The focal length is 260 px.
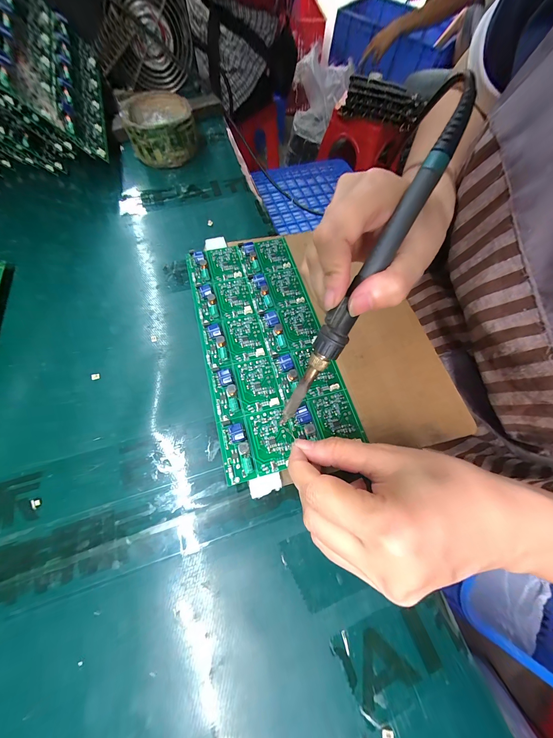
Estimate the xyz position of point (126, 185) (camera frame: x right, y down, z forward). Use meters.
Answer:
(-0.188, -0.230, 0.323)

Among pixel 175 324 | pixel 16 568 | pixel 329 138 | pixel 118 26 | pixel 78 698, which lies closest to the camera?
pixel 78 698

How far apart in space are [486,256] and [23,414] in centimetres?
36.4

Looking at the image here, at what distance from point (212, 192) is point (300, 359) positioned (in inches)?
10.36

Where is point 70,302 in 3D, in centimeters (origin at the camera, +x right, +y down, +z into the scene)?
(-20.3, -6.6, 25.4)

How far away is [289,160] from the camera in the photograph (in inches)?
49.23

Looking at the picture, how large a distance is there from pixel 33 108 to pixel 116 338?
250 millimetres

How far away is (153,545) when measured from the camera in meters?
0.172

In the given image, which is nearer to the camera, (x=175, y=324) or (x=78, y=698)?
(x=78, y=698)

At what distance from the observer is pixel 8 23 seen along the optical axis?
25.0cm

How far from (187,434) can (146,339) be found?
0.101 metres

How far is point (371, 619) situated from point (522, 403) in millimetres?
167

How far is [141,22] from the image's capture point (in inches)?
12.43

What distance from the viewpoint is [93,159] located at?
309 millimetres

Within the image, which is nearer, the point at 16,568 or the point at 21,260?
the point at 16,568

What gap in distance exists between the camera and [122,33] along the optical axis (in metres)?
0.322

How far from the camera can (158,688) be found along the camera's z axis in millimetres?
145

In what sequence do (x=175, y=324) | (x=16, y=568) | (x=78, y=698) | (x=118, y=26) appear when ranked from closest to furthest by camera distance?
1. (x=78, y=698)
2. (x=16, y=568)
3. (x=175, y=324)
4. (x=118, y=26)

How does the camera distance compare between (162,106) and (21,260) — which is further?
(162,106)

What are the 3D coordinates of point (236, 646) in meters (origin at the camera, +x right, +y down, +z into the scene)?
(-0.024, 0.165, 0.153)

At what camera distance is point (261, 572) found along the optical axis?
169 mm

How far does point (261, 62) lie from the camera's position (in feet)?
2.442

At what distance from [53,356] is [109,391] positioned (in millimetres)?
65
